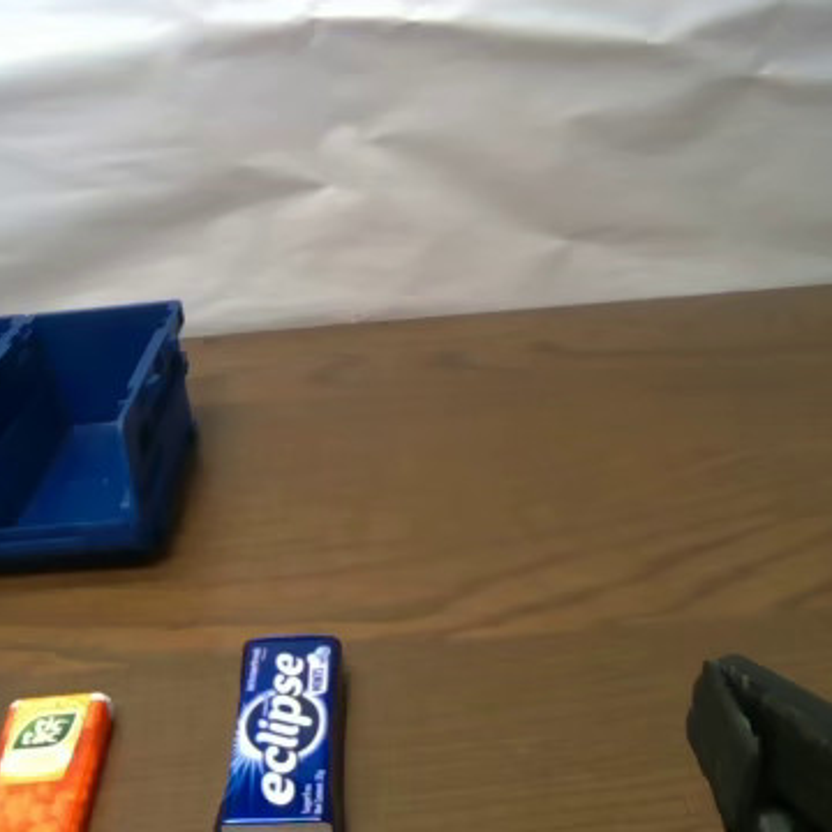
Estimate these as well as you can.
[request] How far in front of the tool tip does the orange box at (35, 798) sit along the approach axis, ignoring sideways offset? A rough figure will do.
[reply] 9 centimeters
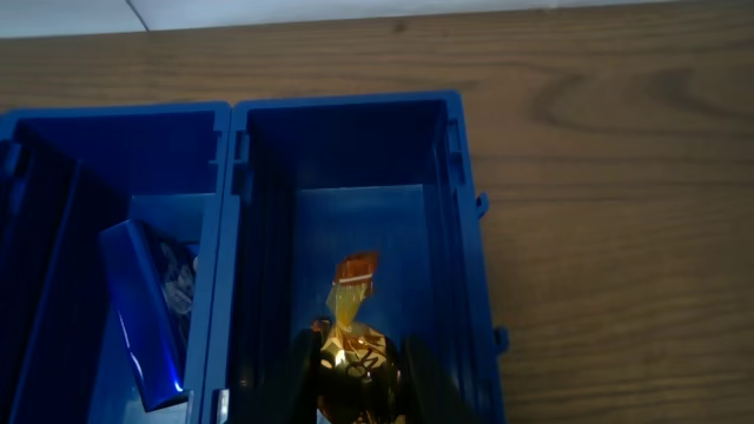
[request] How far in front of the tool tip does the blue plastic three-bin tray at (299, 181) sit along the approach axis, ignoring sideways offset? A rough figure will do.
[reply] 13 centimeters
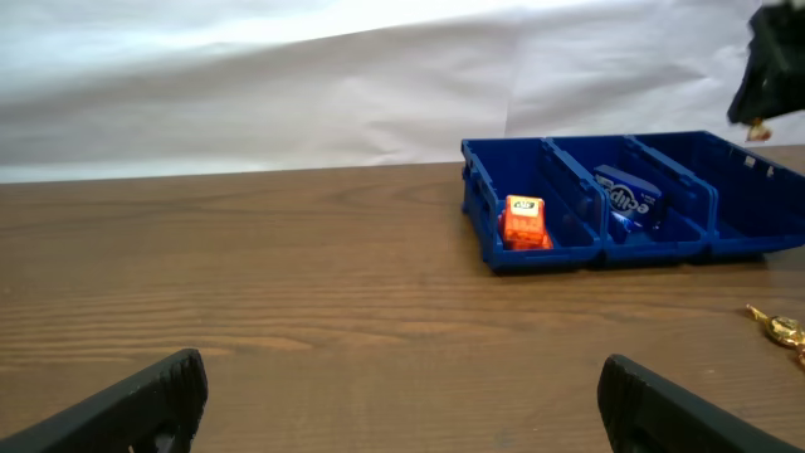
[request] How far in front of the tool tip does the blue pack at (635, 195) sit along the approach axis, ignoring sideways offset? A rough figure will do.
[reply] 33 centimeters
